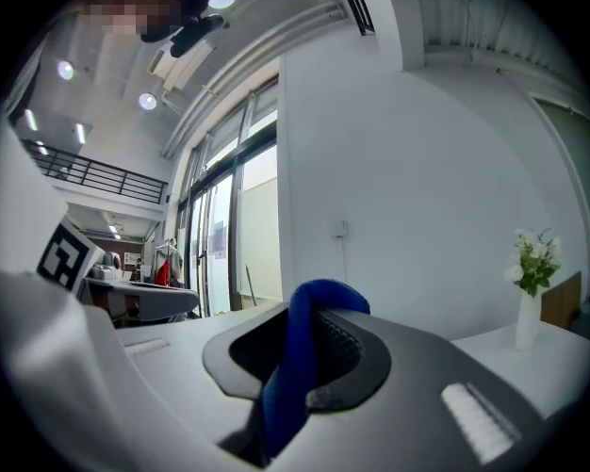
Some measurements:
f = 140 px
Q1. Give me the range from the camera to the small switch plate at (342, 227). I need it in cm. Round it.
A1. 67

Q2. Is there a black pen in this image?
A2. No

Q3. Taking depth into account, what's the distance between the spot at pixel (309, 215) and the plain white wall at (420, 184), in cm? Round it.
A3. 57

